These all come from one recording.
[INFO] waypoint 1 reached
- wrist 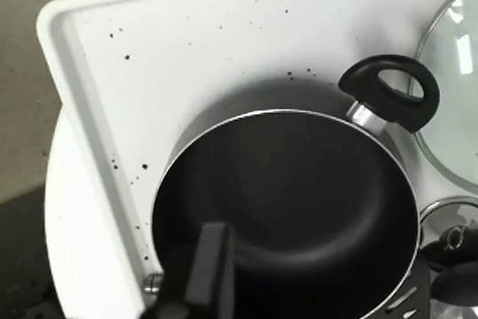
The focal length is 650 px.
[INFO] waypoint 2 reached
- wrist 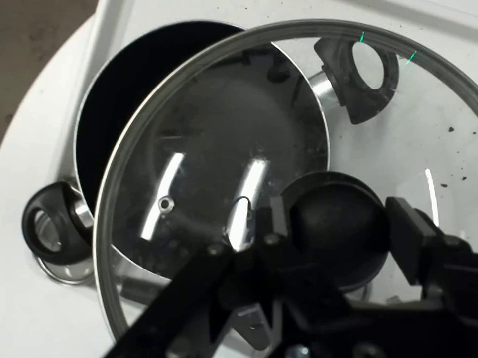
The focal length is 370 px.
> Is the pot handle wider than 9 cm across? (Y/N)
N.
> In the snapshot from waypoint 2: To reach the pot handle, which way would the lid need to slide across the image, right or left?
left
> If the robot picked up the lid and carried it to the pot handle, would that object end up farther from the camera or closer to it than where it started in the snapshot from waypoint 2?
farther
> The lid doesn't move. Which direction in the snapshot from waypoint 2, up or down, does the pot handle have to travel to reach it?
up
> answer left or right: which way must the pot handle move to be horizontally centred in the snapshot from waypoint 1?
left
